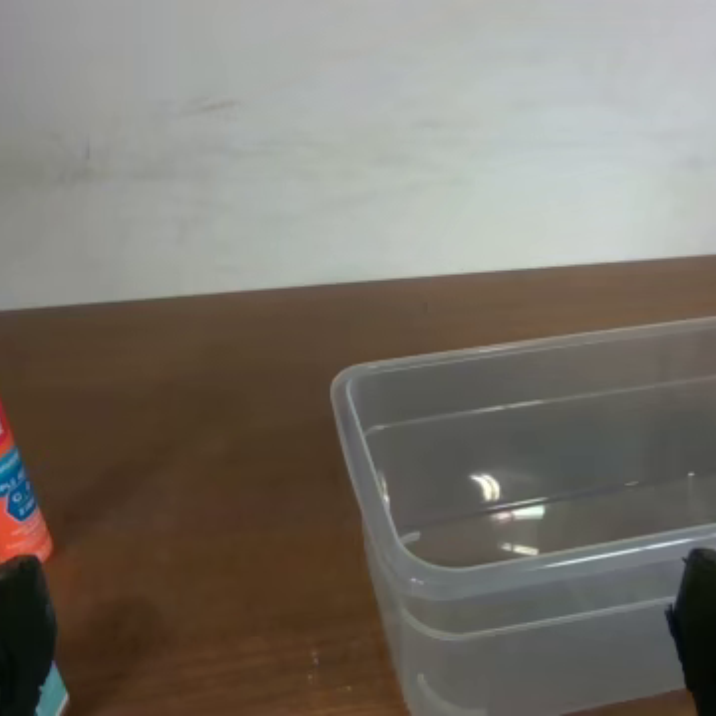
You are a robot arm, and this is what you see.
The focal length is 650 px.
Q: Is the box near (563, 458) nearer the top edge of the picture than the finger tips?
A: Yes.
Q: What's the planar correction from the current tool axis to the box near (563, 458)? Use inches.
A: You'd move 4.0in right and 5.0in down.
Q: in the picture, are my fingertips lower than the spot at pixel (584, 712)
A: No.
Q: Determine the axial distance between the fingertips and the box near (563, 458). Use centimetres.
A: Estimated 21.6cm.
